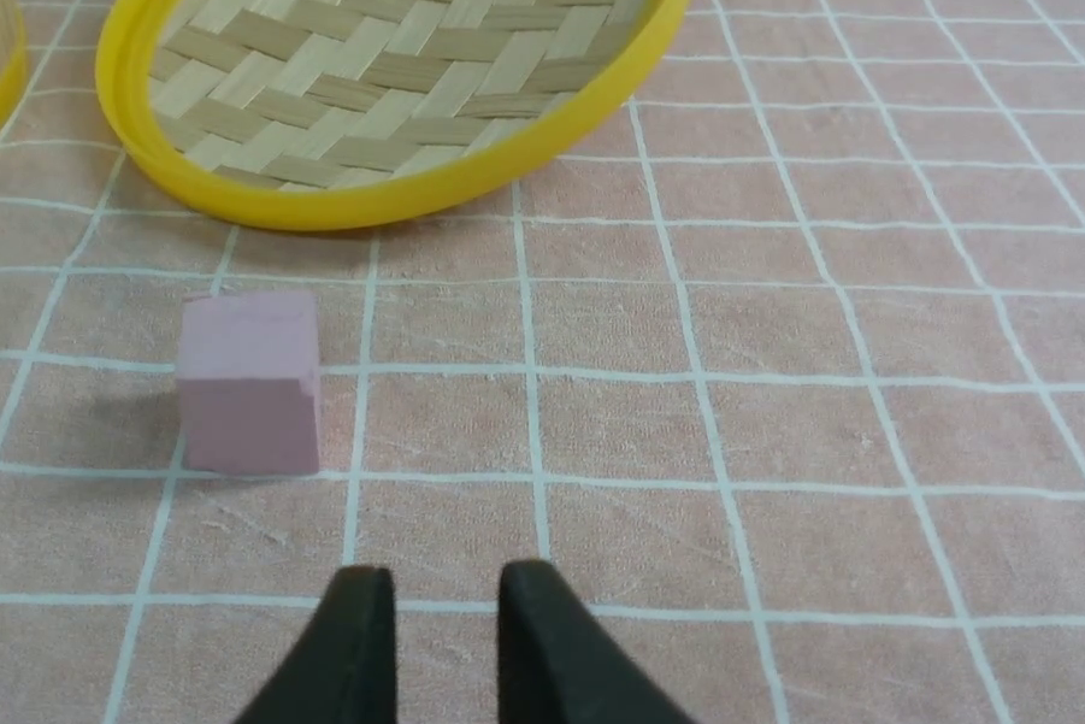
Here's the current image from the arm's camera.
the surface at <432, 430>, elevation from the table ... 0.0 in
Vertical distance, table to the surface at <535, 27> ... 1.4 in
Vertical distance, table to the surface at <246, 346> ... 1.4 in
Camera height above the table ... 8.4 in
